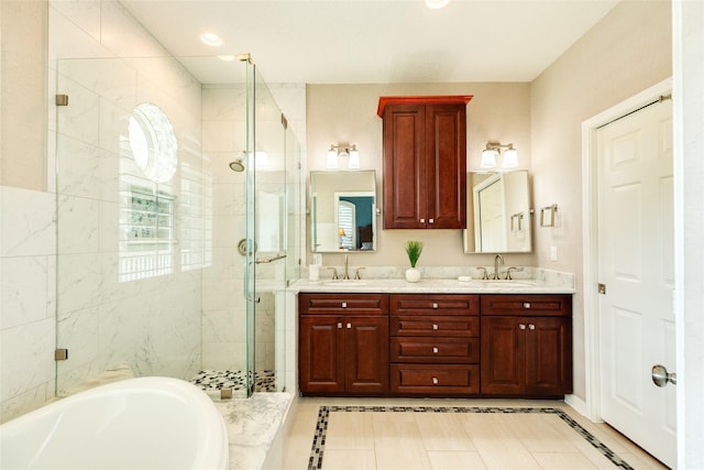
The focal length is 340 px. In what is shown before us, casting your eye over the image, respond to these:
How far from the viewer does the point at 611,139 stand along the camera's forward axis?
226 cm

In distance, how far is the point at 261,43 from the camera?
2570 millimetres

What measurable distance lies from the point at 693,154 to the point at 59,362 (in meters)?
2.38

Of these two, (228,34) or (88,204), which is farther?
(228,34)

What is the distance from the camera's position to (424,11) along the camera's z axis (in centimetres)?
219

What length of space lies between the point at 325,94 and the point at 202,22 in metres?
1.21

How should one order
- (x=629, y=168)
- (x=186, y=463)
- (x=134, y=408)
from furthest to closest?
1. (x=629, y=168)
2. (x=134, y=408)
3. (x=186, y=463)

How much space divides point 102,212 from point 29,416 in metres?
0.98

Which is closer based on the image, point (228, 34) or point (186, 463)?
point (186, 463)

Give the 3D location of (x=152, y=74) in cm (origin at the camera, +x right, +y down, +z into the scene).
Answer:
(-118, -95, 201)

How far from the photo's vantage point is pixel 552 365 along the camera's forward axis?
260 centimetres

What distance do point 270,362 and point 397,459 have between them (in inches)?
37.7

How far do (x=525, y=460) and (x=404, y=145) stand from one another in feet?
7.77

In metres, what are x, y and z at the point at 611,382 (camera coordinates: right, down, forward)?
(1.74, 0.99, 2.27)

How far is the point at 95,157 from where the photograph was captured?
5.78 feet

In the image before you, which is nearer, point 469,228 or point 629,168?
point 629,168

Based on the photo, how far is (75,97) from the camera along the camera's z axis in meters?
1.69

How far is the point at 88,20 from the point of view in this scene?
72.6 inches

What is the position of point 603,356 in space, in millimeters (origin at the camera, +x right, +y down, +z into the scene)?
(1727, 831, 2326)

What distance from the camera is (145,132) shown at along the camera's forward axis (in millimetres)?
1935

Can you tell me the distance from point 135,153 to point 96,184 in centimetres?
25

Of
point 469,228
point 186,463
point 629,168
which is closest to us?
point 186,463

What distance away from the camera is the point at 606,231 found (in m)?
2.29
